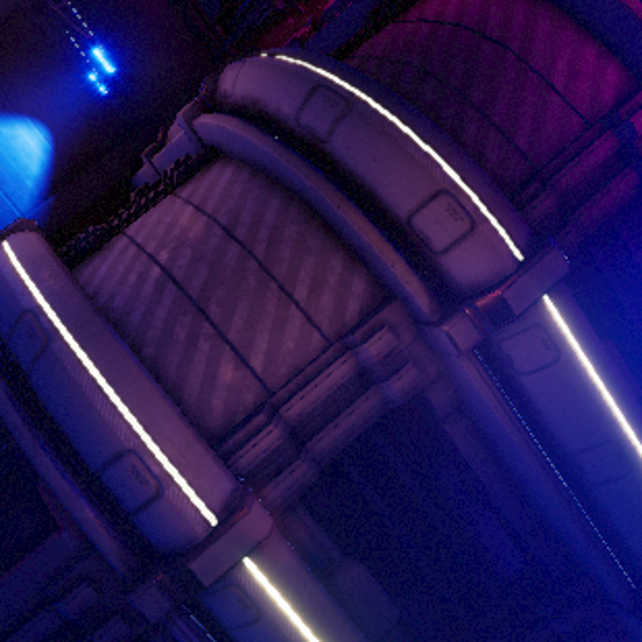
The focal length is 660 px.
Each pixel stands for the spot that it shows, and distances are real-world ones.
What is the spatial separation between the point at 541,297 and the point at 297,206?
322 centimetres

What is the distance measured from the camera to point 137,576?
7257 mm

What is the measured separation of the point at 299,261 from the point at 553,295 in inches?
122

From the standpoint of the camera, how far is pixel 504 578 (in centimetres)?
1035

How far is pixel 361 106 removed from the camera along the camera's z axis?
27.4ft

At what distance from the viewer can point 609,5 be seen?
9.44m

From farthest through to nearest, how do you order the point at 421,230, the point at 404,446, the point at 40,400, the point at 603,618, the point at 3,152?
the point at 3,152 > the point at 603,618 > the point at 404,446 > the point at 421,230 > the point at 40,400

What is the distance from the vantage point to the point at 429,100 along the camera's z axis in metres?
9.54

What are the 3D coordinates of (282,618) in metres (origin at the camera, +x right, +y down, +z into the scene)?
(-0.49, 3.37, 7.61)

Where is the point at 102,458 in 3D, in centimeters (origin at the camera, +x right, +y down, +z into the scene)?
(-243, 152, 701)

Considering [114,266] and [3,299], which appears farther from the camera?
[114,266]

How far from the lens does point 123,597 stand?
7.68 meters

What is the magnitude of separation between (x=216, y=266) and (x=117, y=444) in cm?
280

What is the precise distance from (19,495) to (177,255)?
380cm

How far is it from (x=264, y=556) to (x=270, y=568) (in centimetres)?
17

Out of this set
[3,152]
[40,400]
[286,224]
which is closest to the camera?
[40,400]

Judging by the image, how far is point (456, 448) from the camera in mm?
9658

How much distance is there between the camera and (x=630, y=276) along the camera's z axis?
1061 centimetres

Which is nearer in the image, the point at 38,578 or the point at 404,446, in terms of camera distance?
the point at 38,578

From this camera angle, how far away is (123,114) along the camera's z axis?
1964cm

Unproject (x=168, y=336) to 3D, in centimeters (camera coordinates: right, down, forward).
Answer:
(-200, 20, 832)

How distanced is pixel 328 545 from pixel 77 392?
13.0ft
